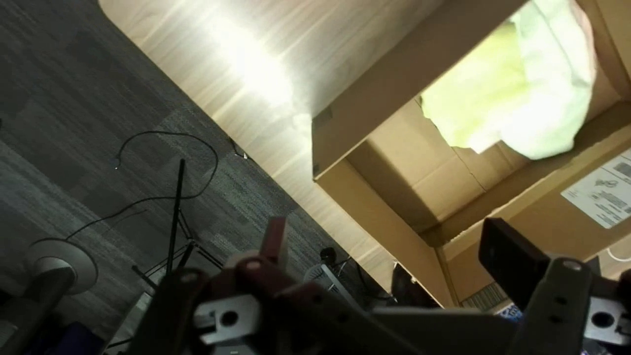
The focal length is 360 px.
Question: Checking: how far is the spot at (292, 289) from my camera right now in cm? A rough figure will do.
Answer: 10

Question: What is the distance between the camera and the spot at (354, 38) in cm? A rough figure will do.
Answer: 63

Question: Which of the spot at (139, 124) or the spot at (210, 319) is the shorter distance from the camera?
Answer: spot at (210, 319)

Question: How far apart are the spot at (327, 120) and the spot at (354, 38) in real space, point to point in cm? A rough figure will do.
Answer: 15

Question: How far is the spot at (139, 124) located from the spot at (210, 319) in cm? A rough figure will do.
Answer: 150

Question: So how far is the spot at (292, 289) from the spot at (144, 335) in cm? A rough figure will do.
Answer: 4

